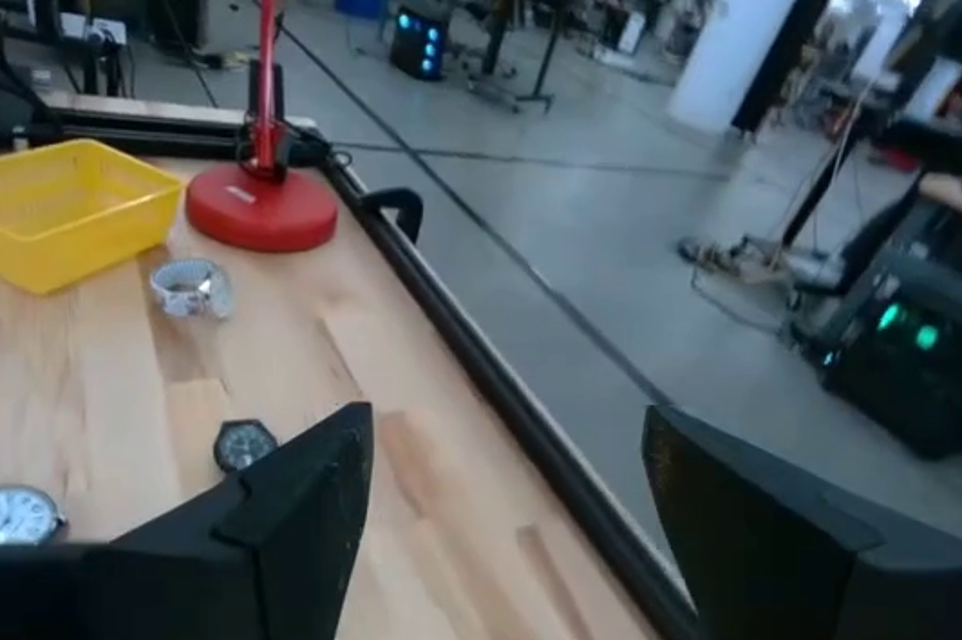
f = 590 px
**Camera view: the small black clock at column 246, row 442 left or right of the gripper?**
Left.

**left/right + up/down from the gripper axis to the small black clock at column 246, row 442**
13.5 cm left; 13.2 cm down.

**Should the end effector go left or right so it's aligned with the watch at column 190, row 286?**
Left.

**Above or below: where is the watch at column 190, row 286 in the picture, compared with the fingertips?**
Above.

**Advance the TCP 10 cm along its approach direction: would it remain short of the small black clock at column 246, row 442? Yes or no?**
Yes.

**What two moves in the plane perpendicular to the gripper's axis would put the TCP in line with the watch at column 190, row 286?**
22.4 cm left; 7.9 cm down.

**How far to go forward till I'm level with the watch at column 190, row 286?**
35.7 cm.

